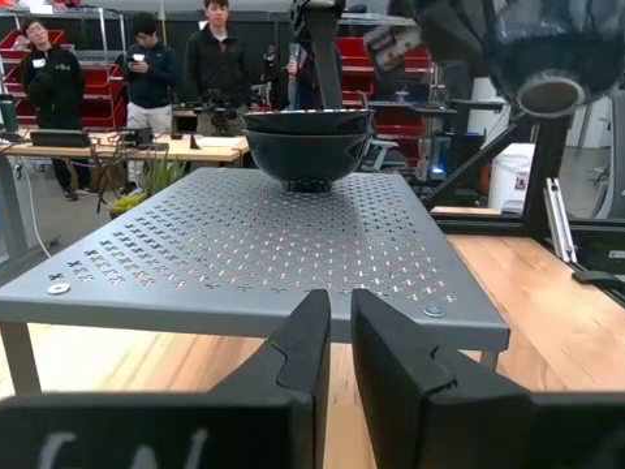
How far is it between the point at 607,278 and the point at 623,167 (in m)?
0.97

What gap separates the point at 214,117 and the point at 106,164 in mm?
876

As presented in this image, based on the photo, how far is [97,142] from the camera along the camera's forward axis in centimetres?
217.7

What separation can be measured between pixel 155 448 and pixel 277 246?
0.715 ft

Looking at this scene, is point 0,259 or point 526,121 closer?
point 526,121

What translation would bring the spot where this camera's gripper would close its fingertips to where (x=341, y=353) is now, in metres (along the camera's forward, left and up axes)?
(0.317, -0.021, -0.101)

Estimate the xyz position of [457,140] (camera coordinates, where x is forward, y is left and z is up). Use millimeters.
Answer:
(4267, -1457, 949)

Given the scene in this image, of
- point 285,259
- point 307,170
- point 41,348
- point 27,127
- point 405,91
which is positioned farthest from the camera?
point 405,91

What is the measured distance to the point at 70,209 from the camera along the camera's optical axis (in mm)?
3556

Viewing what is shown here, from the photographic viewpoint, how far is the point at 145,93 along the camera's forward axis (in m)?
4.33

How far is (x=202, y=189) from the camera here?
0.38 m

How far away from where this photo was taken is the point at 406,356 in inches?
2.78

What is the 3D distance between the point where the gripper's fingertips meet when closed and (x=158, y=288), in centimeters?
11.9

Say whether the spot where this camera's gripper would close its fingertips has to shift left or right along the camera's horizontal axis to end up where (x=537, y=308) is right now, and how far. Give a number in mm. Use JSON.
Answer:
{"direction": "right", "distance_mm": 263}

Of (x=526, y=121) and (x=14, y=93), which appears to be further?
(x=14, y=93)

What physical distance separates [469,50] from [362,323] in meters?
0.40

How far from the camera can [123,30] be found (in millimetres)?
4833

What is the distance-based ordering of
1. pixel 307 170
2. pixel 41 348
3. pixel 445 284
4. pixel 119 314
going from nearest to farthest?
1. pixel 119 314
2. pixel 445 284
3. pixel 307 170
4. pixel 41 348

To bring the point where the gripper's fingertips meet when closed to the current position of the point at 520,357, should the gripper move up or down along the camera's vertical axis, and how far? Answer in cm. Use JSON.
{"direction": "down", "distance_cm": 10.0}

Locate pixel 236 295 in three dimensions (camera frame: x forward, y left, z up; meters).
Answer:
(0.193, 0.035, -0.028)

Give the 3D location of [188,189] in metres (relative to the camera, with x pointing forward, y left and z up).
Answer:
(0.378, 0.112, 0.040)

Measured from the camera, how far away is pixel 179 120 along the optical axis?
9.266 ft

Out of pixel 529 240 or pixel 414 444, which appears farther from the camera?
pixel 529 240

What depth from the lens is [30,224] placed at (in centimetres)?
286.1

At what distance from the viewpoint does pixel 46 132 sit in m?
2.09

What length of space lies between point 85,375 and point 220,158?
167.7cm

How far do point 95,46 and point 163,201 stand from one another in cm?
563.4
